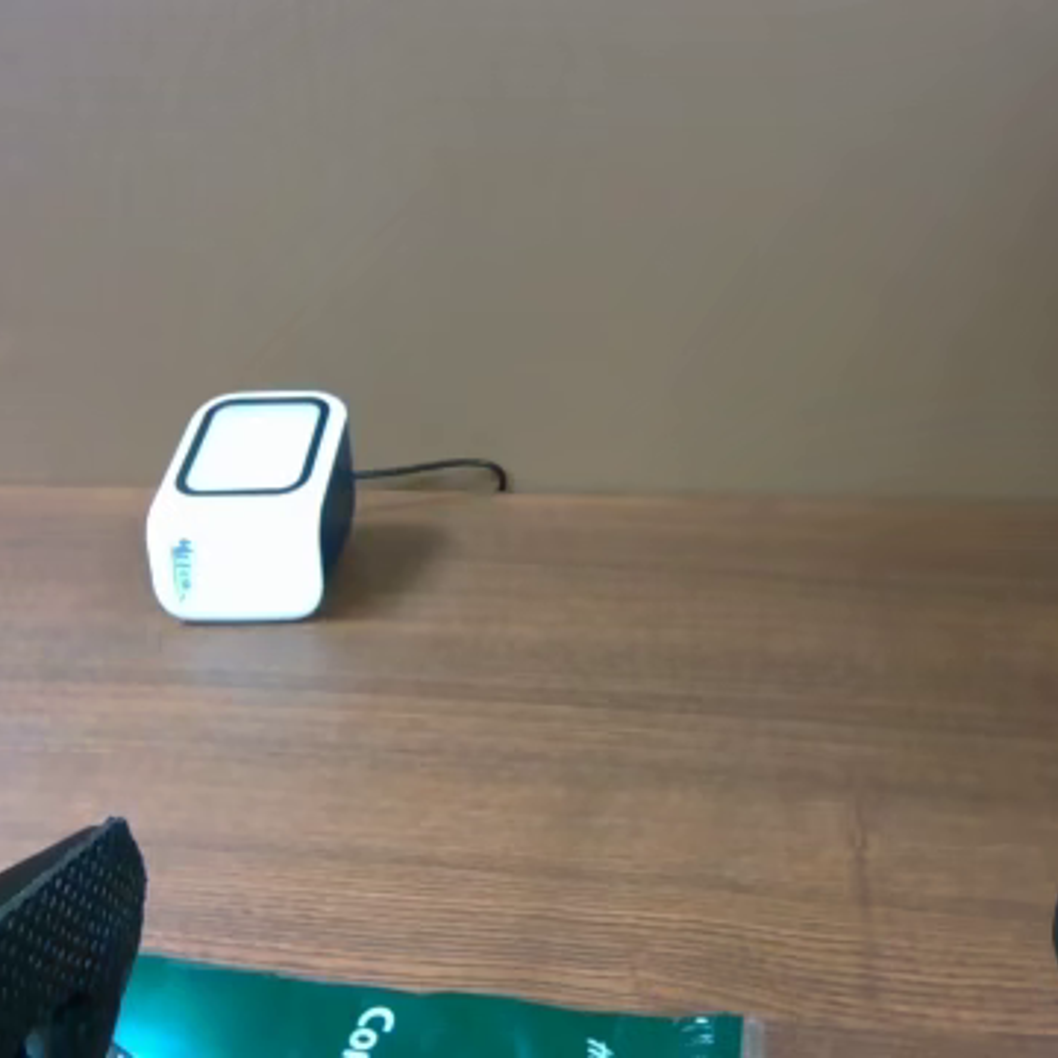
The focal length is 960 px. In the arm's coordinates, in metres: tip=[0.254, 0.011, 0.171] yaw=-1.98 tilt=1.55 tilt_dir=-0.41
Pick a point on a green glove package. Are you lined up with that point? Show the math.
Green glove package: at (213, 1012)
Where the gripper would land if lowered vertically: below the image
Gap right in the image ≈ -0.118 m
Gap up in the image ≈ 0.118 m
Image right, in the arm's axes = (cos(yaw), sin(yaw)) = (cos(-1.98), sin(-1.98)) = (-0.398, -0.917)
Image up, in the arm's axes = (-sin(yaw), cos(yaw)) = (0.917, -0.398)
Move = gap right * image right + gap up * image up = -0.118 * (-0.398, -0.917) + 0.118 * (0.917, -0.398) = (0.155, 0.061) m
Goal = tip + move = (0.254, 0.011) + (0.155, 0.061) = (0.409, 0.072) m
Length of the move = sqrt(0.155^2 + 0.061^2) = 0.167 m
Lined up (within 0.02 m)? 0.167 >= 0.02, so no
